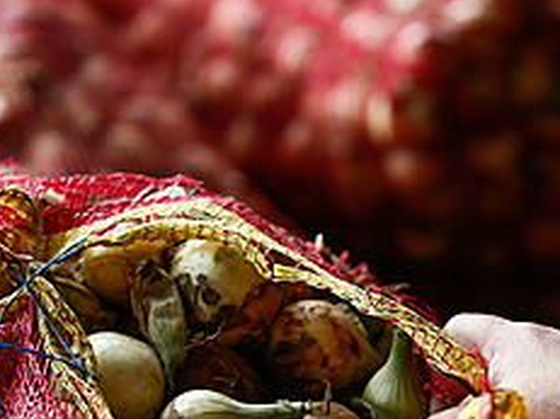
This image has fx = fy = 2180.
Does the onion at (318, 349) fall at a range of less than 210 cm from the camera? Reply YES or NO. YES.
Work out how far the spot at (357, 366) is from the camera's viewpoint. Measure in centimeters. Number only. 100.7
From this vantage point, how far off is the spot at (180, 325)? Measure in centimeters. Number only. 97.7
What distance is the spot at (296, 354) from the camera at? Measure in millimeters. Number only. 997
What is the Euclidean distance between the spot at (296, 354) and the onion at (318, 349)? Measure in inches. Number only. 0.4
